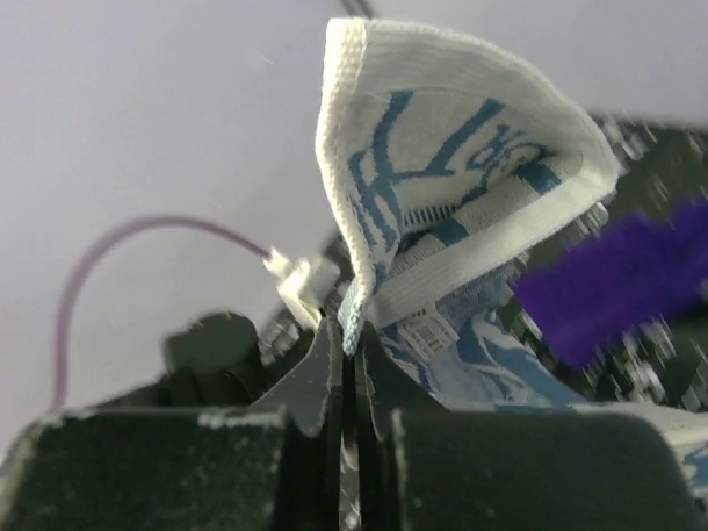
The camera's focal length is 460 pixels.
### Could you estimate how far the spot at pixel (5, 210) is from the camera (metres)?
0.553 m

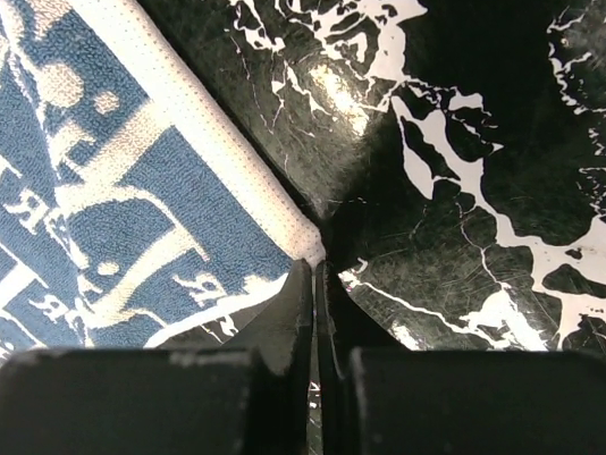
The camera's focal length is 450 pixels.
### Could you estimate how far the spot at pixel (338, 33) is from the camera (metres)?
0.105 m

